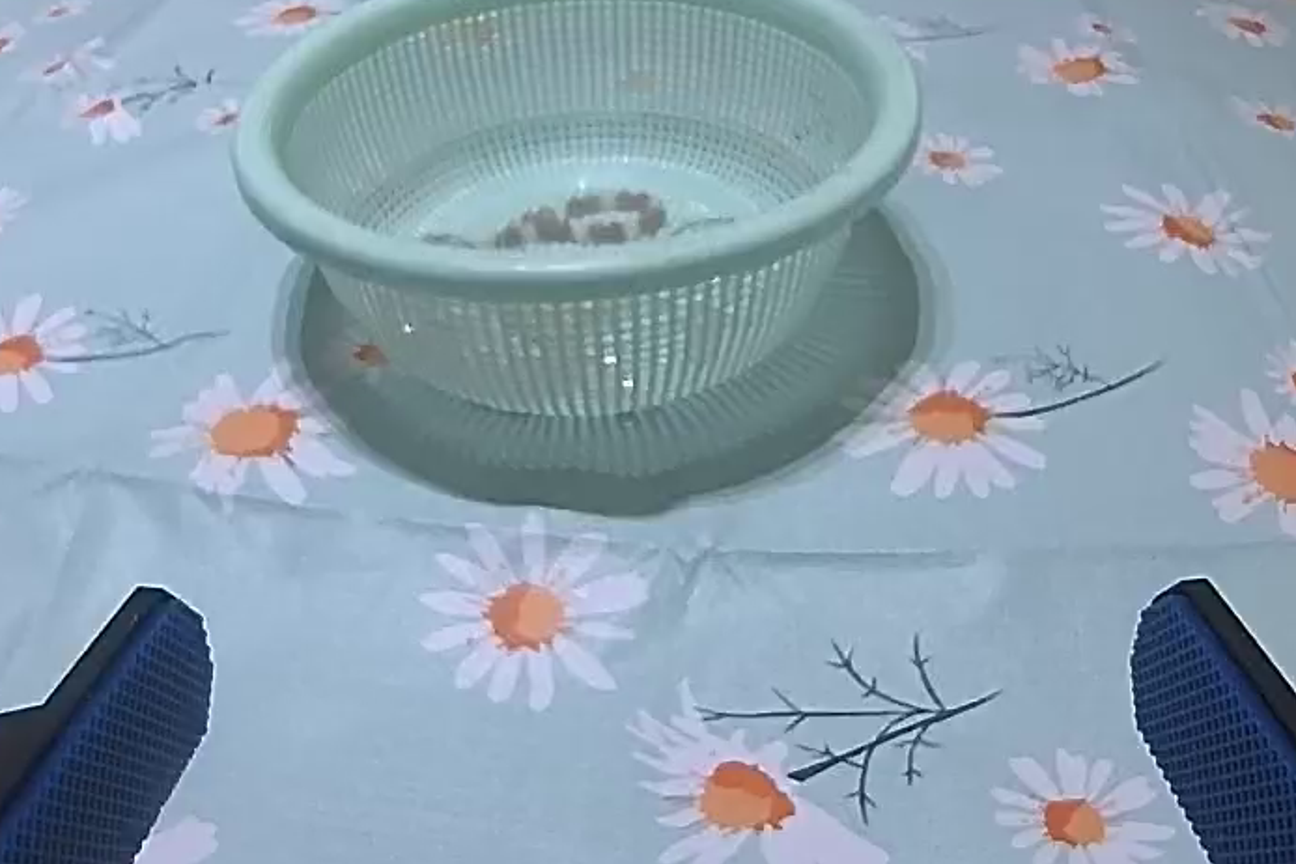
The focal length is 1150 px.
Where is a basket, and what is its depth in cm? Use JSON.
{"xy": [561, 181], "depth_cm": 43.1}
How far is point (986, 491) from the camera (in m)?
0.300
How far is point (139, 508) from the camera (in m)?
0.294
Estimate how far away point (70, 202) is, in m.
0.421
